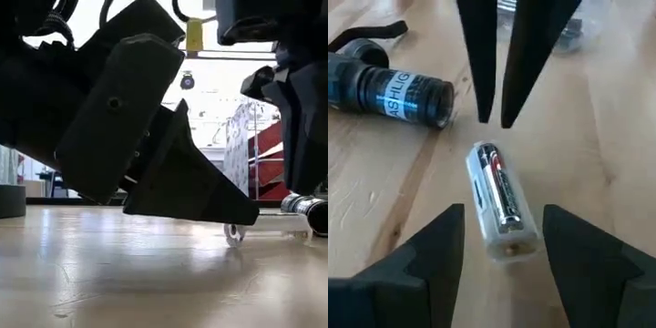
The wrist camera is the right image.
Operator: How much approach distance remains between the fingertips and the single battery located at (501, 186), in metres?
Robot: 0.012
